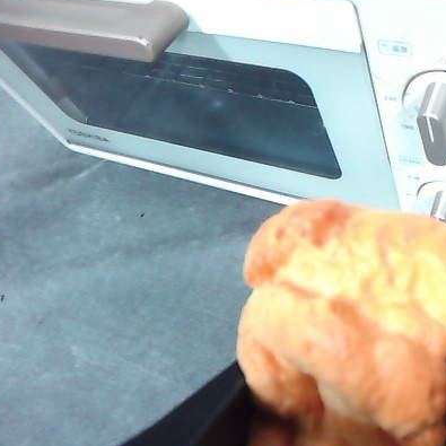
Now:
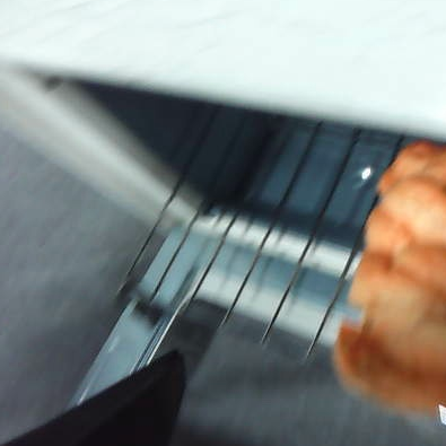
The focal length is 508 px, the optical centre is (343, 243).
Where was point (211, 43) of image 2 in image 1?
out of view
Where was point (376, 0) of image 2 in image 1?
out of view
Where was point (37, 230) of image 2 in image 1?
out of view
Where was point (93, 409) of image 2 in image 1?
on the gripper
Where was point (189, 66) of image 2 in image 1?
out of view
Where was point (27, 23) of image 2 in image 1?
out of view
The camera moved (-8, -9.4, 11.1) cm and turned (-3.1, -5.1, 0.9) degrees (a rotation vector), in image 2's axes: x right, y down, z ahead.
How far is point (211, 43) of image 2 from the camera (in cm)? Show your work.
Match in image 1: out of view, so can't triangulate
Depth by eye ~ 11.8 cm
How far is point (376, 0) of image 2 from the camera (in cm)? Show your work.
Match in image 1: out of view, so can't triangulate
Depth by eye ~ 10.7 cm
